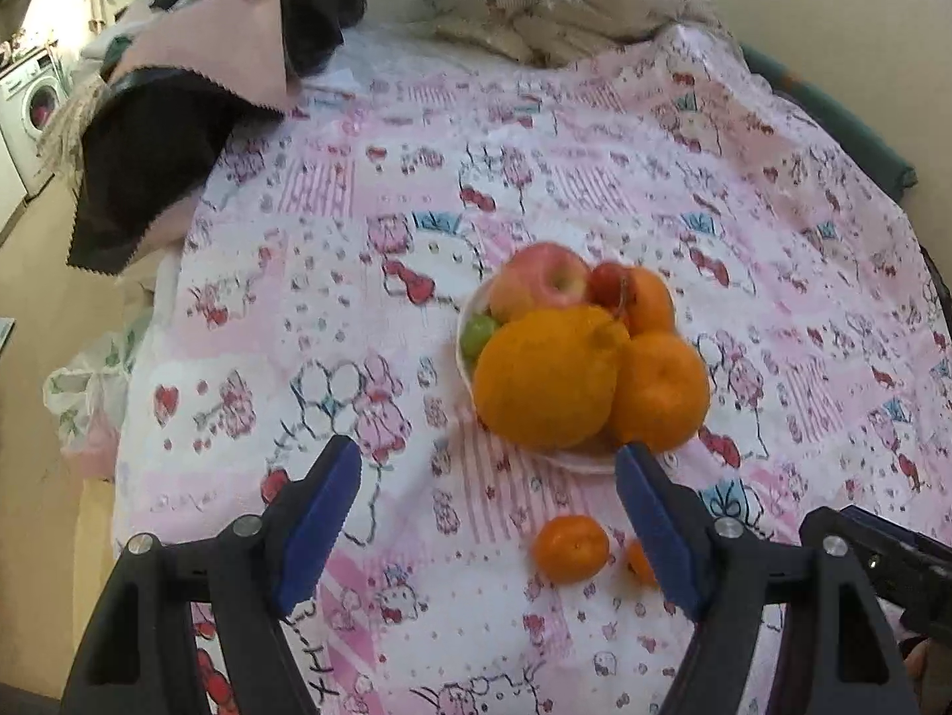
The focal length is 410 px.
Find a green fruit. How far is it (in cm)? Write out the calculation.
Position in the image: (478, 329)
Endpoints: (462, 354), (489, 315)
Apparent size = sqrt((489 - 462)**2 + (354 - 315)**2) = 47 px
True size ~ 3.4 cm
Depth = focal length * true size / apparent size = 410 * 3.4 / 47 = 29.7 cm
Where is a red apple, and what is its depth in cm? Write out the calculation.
Position in the image: (544, 272)
Endpoints: (490, 290), (588, 266)
Apparent size = sqrt((588 - 490)**2 + (290 - 266)**2) = 101 px
True size ~ 7.6 cm
Depth = focal length * true size / apparent size = 410 * 7.6 / 101 = 30.9 cm
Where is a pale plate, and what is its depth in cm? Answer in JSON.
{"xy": [588, 464], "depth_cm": 25.4}
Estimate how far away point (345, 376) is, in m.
0.29
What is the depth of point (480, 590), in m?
0.21
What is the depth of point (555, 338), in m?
0.22
